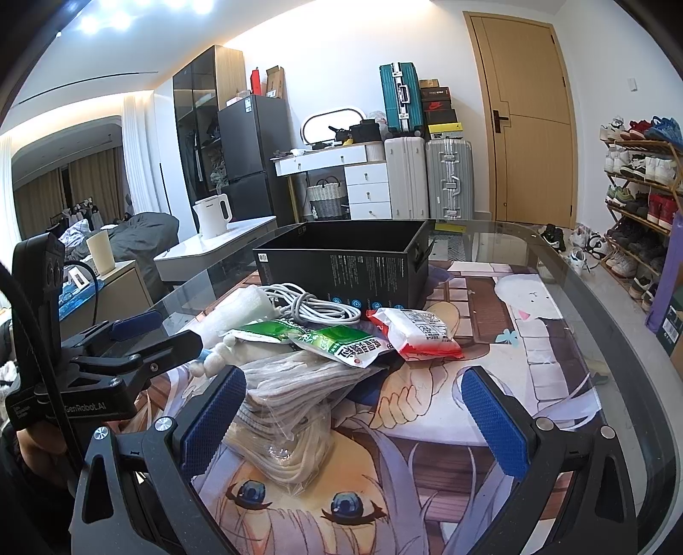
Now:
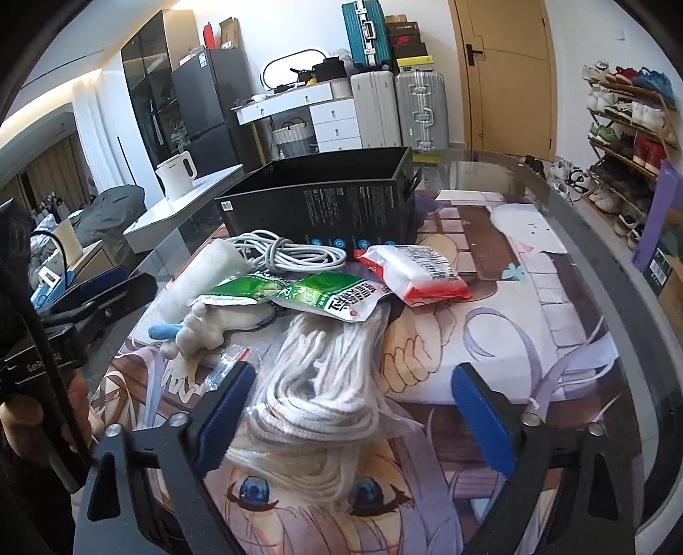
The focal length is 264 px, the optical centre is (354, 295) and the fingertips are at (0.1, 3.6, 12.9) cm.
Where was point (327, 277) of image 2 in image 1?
[341, 330]
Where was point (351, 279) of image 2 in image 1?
[362, 335]
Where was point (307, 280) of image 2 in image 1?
[325, 330]
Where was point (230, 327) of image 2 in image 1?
[254, 360]
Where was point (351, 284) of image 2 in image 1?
[361, 338]
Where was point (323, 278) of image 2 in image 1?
[338, 330]
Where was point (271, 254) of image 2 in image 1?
[297, 305]
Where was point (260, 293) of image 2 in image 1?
[284, 335]
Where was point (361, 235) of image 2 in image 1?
[375, 298]
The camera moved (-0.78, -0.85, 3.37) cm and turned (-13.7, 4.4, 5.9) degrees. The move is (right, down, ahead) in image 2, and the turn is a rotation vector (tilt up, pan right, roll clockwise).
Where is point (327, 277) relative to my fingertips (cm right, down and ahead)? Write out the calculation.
Match in image 1: (341, 330)
Lens distortion: small
Without the rotation = (341, 330) rotated by (13.7, -4.4, -5.9) degrees = (321, 269)
Parallax in y = 269 - 277 = -8 px, too small to triangulate
Estimated depth ≈ 17.2 cm
Right of the camera = (x - centre x) * depth / focal length = (327 - 354) * 17.2 / 264 = -1.8 cm
Down from the camera = (y - centre y) * depth / focal length = (277 - 295) * 17.2 / 264 = -1.2 cm
From the fingertips = (right, down, depth) - fingertips = (-1.8, -1.2, 17.2) - (0.1, 3.6, 12.9) = (-1.9, -4.8, 4.3) cm
If I closed now, would that point be between the fingertips? no
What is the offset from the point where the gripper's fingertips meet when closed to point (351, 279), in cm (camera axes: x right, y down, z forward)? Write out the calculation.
Match in image 1: (362, 335)
Lens distortion: small
Without the rotation = (362, 335) rotated by (13.7, -4.4, -5.9) degrees = (342, 272)
Parallax in x = 342 - 351 = -9 px, too small to triangulate
Estimated depth ≈ 17.4 cm
Right of the camera = (x - centre x) * depth / focal length = (351 - 354) * 17.4 / 264 = -0.2 cm
Down from the camera = (y - centre y) * depth / focal length = (279 - 295) * 17.4 / 264 = -1.1 cm
From the fingertips = (right, down, depth) - fingertips = (-0.2, -1.1, 17.4) - (0.1, 3.6, 12.9) = (-0.3, -4.7, 4.5) cm
If I closed now, would that point be between the fingertips? no
